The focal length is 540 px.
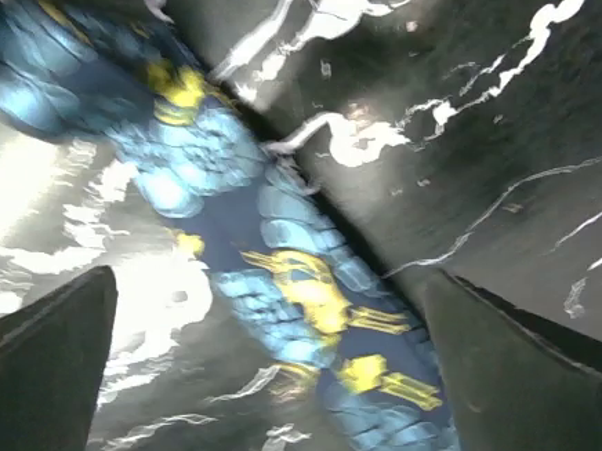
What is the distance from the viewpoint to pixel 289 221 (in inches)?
7.41

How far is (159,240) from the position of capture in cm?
22.0

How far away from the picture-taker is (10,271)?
0.825ft

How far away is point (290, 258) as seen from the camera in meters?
0.192

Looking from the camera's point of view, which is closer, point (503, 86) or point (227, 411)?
point (503, 86)

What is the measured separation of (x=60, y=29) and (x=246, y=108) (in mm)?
65

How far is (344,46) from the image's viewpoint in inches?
6.67

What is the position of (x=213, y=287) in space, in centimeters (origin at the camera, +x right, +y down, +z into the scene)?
(-3.6, 2.5, 22.2)

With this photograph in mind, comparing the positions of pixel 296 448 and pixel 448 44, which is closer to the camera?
pixel 448 44

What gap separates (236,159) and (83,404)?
9.4 centimetres

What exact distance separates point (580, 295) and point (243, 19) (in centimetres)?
14.3

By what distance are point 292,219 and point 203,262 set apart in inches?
1.75

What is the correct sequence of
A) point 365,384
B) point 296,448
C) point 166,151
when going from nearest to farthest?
point 166,151
point 365,384
point 296,448

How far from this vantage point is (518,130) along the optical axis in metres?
0.166

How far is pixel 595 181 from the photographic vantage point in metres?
0.166

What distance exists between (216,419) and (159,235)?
3.74 inches

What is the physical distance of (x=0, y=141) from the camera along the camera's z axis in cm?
22.2

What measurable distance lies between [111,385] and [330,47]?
7.65 inches

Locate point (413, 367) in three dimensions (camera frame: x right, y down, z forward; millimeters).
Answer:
(42, 53, 205)

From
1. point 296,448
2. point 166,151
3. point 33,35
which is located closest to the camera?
point 33,35

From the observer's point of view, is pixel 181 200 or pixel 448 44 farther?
pixel 181 200

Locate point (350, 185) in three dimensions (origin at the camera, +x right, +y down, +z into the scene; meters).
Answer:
(0.017, -0.014, 0.188)

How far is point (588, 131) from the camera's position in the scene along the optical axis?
16.1 centimetres
